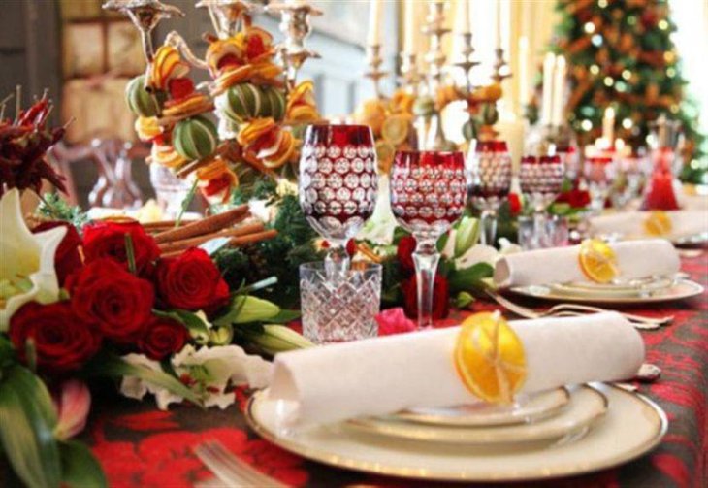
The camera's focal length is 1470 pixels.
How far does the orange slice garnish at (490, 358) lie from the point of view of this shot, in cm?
107.9 cm.

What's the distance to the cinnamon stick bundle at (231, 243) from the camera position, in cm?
140.3 cm.

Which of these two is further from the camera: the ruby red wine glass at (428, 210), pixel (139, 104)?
Pixel (139, 104).

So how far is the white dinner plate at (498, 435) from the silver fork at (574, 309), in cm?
60.3 cm.

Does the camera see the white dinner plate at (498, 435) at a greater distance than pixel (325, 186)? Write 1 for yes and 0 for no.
0

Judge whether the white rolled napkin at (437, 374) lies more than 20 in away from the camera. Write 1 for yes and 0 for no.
1

